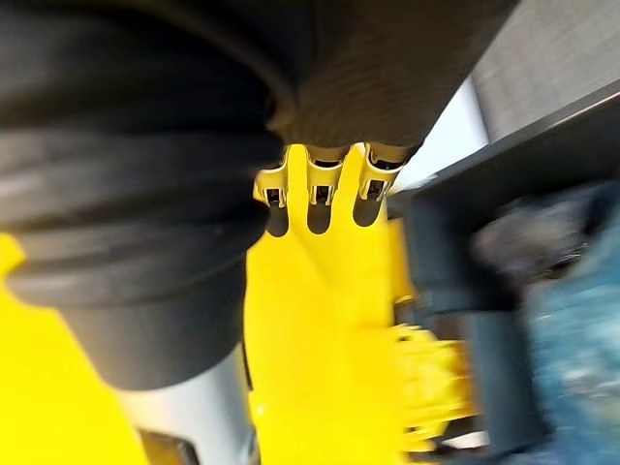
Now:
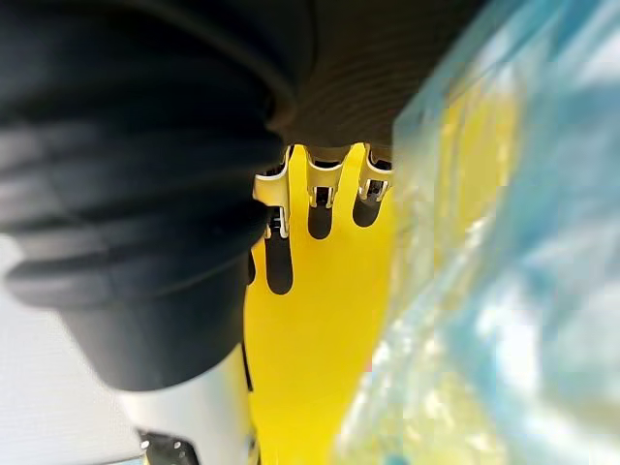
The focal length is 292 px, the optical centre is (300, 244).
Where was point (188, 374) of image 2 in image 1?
on the gripper
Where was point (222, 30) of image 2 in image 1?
on the gripper
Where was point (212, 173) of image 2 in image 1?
on the gripper
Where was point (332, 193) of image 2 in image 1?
on the gripper
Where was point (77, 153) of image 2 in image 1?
on the gripper
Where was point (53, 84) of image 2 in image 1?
on the gripper
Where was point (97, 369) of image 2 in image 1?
on the gripper
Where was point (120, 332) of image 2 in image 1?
on the gripper
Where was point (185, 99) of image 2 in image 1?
on the gripper
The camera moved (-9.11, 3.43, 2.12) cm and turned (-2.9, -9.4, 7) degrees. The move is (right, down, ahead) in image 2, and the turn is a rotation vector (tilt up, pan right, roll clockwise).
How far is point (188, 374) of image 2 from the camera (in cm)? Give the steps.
Same point in image 1: it moves with the camera, so can't triangulate
Depth by eye ≈ 6.5 cm
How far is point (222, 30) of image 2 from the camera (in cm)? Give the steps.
Same point in image 1: it moves with the camera, so can't triangulate
Depth by eye ≈ 4.2 cm
